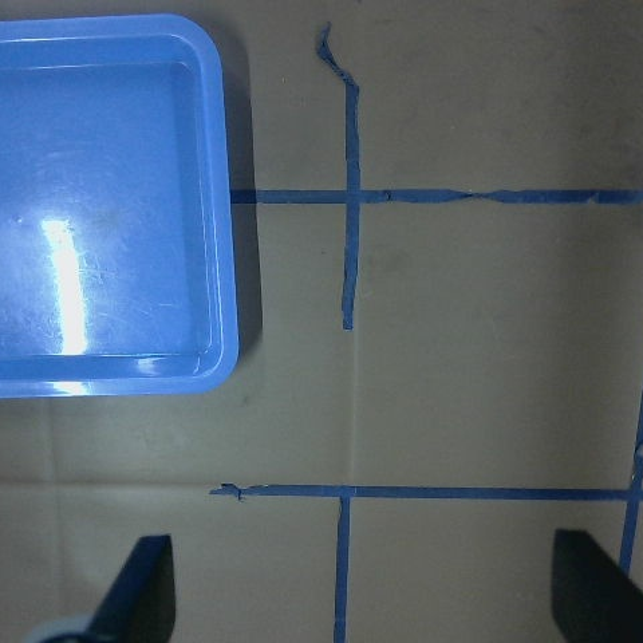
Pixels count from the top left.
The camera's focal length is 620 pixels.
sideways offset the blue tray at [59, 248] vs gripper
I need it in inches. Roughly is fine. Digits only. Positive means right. -8
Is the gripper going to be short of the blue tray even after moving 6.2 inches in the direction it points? Yes
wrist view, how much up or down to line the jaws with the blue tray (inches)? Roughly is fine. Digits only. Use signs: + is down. -3
